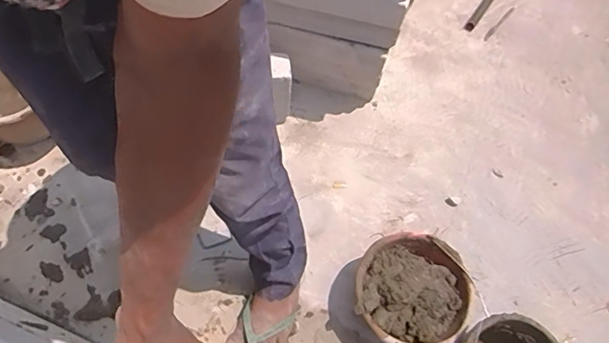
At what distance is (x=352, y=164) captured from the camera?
1262mm

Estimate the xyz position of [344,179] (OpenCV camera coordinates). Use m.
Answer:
(0.099, 0.020, 1.243)

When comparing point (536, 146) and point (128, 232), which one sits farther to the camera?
point (536, 146)

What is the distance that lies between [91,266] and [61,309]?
10.9 centimetres

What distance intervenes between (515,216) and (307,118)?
563 mm

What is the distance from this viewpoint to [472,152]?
1.275m

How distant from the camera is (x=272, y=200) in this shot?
785mm

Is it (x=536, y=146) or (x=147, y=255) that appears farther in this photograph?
(x=536, y=146)

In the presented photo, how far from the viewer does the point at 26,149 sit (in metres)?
1.256

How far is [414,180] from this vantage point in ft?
4.092

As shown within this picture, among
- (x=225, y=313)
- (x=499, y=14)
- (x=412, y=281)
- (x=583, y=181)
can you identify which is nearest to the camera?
(x=412, y=281)

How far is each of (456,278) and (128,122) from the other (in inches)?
34.28

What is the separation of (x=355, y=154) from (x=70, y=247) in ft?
2.346

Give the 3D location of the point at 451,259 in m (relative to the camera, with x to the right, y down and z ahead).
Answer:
(0.303, 0.182, 1.035)

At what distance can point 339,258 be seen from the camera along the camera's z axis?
3.822 ft

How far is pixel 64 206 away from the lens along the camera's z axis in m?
1.166

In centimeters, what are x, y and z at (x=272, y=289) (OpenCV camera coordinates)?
(-6.6, 24.5, 102.7)

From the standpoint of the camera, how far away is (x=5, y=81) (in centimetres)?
120.4

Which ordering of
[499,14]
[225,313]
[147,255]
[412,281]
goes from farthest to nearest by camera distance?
1. [499,14]
2. [225,313]
3. [412,281]
4. [147,255]

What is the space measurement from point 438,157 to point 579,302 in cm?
46.0

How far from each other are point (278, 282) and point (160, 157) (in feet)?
2.379

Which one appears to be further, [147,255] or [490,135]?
[490,135]

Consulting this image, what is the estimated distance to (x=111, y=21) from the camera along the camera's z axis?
486 mm
